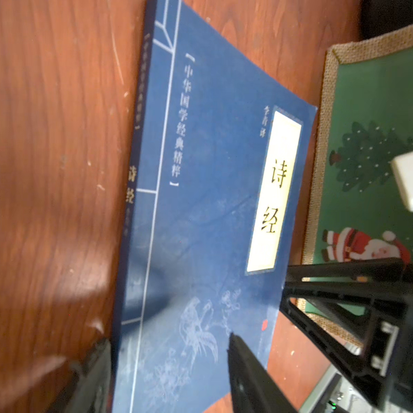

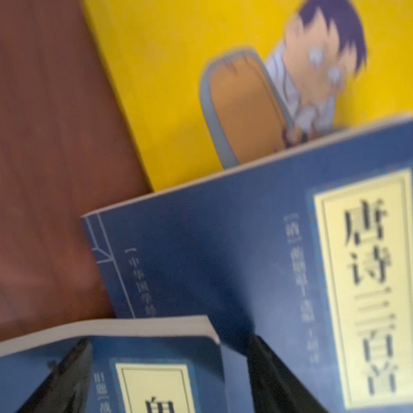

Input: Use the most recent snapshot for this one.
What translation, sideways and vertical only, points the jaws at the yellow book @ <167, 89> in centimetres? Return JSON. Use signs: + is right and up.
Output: {"right_cm": -0.2, "up_cm": 8.7}
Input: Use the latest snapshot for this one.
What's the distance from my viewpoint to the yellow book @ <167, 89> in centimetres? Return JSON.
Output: {"estimate_cm": 9.4}
